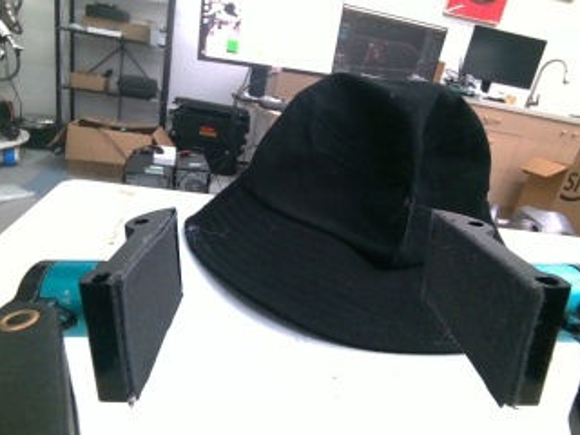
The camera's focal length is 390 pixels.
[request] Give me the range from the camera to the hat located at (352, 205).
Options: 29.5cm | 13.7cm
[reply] 29.5cm
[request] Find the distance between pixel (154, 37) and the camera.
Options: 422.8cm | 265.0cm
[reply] 265.0cm
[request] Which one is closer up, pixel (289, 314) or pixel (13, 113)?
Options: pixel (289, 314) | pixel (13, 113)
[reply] pixel (289, 314)
